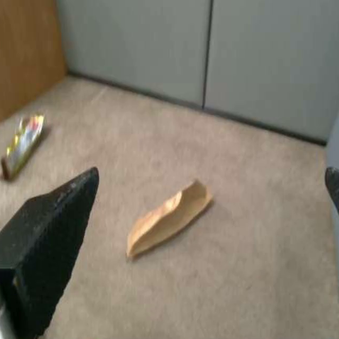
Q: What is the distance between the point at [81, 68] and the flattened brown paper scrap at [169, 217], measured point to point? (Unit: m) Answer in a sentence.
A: The segment joining the point at [81, 68] and the flattened brown paper scrap at [169, 217] has a length of 0.717 m.
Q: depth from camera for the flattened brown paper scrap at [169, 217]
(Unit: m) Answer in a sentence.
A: Measured from the camera, the flattened brown paper scrap at [169, 217] is 0.536 m away.
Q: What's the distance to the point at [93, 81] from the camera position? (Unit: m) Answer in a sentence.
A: The image puts the point at [93, 81] at a depth of 1.034 m.
